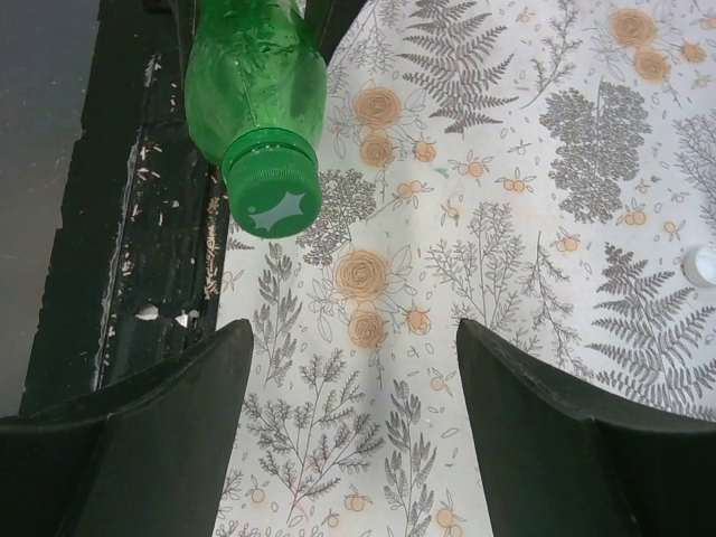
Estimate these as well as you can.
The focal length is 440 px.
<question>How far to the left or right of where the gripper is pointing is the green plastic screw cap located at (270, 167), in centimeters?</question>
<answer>About 2.5 centimeters to the left.</answer>
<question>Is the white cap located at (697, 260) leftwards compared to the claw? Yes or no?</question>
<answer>No.</answer>
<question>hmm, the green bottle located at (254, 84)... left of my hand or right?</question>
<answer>Pretty sure it's left.</answer>
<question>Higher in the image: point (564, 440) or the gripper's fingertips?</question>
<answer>The gripper's fingertips are higher in the image.</answer>
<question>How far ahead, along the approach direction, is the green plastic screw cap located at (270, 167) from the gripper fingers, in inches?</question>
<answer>Roughly 1.0 inches ahead of the tips.</answer>
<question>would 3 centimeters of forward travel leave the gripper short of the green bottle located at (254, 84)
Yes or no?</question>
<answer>Yes.</answer>
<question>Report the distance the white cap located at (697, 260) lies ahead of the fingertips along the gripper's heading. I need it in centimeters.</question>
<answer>Estimated 13.6 centimeters.</answer>
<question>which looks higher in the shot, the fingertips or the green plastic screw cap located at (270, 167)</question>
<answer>In the shot, the green plastic screw cap located at (270, 167) appears higher than the fingertips.</answer>
